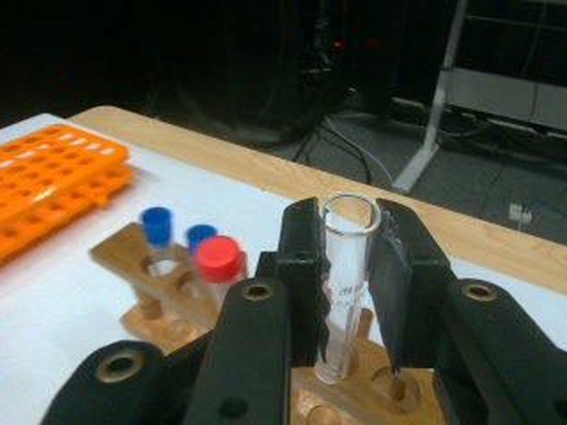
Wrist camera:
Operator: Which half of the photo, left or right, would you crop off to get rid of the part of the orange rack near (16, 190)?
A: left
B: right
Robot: A
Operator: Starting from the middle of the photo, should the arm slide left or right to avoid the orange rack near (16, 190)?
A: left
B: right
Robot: B
